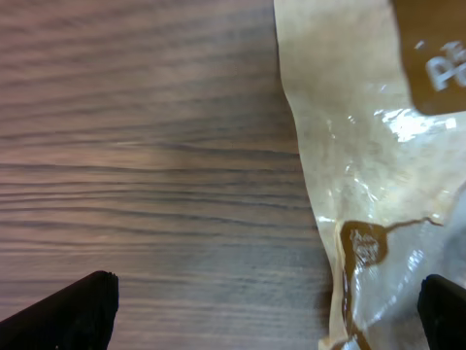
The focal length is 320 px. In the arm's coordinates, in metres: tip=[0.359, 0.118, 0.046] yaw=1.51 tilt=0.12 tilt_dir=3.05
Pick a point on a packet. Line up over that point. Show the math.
Packet: pixel (433, 84)
Going straight down, the gripper lands at: (270, 208)
Error right in the picture ≈ 0.056 m
Error up in the picture ≈ 0.060 m
Picture right, in the arm's axes = (cos(yaw), sin(yaw)) = (cos(1.51), sin(1.51)) = (0.061, 0.998)
Picture up, in the arm's axes = (-sin(yaw), cos(yaw)) = (-0.998, 0.061)
Move = error right × picture right + error up × picture up = 0.056 × (0.061, 0.998) + 0.060 × (-0.998, 0.061) = (-0.056, 0.060) m
Target = tip + move = (0.359, 0.118) + (-0.056, 0.060) = (0.303, 0.178) m
Distance to move = √((-0.056)² + 0.060²) = 0.082 m
Already lined up (within 0.02 m)? 0.082 ≥ 0.02, so no
